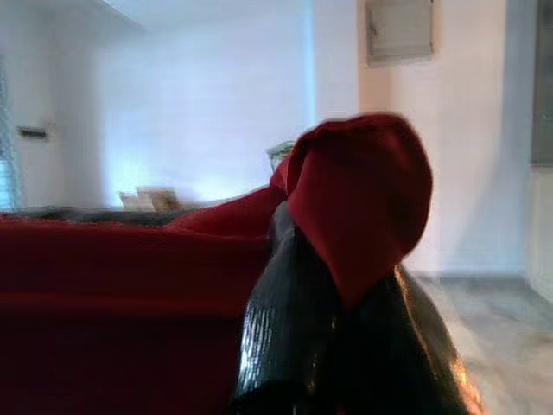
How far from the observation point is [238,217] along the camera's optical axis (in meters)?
0.105

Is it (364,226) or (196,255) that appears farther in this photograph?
(196,255)

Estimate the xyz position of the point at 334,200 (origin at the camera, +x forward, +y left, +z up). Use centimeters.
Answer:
(6.3, -1.1, 0.1)

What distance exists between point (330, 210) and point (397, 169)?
14mm

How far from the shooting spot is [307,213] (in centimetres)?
6.4

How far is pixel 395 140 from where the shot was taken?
6.3 centimetres

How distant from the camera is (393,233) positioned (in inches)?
2.51

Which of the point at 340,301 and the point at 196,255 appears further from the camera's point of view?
the point at 196,255

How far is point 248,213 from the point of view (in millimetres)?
105

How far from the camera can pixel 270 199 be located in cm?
10.6

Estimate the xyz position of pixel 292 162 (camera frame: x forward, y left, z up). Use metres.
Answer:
(0.078, -0.004, 0.009)

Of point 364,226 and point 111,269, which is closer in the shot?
point 364,226

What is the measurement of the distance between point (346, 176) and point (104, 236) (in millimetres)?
63

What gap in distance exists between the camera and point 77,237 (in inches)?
3.45

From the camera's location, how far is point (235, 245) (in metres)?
0.095

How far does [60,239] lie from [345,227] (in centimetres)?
7.1

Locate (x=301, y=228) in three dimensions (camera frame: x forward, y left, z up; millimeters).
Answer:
(65, -5, -5)

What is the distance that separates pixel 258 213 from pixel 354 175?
0.046m

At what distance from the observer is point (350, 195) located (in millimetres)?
63

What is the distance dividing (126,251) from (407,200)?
0.222ft
